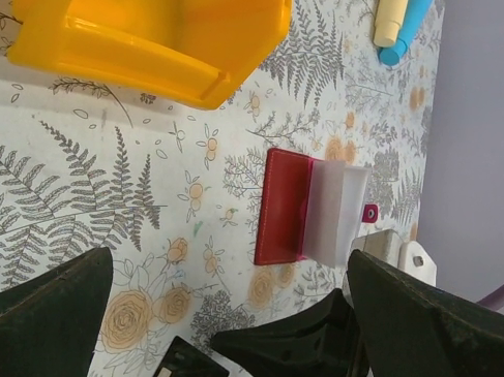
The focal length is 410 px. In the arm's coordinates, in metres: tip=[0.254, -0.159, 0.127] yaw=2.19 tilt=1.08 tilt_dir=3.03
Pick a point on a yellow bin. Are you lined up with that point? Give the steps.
Yellow bin: at (178, 30)
Going straight down, the gripper lands at: (68, 222)
Offset right in the picture ≈ 0.074 m
Offset up in the picture ≈ 0.113 m
Picture right, in the arm's axes = (cos(yaw), sin(yaw)) = (cos(2.19), sin(2.19)) = (-0.580, 0.814)
Picture up, in the arm's axes = (-sin(yaw), cos(yaw)) = (-0.814, -0.580)
Move = offset right * picture right + offset up * picture up = 0.074 * (-0.580, 0.814) + 0.113 * (-0.814, -0.580) = (-0.135, -0.005) m
New position = tip + move = (0.254, -0.159) + (-0.135, -0.005) = (0.119, -0.164) m
Distance to move = sqrt((-0.135)^2 + (-0.005)^2) = 0.135 m
Lined up (within 0.02 m)? 0.135 >= 0.02, so no
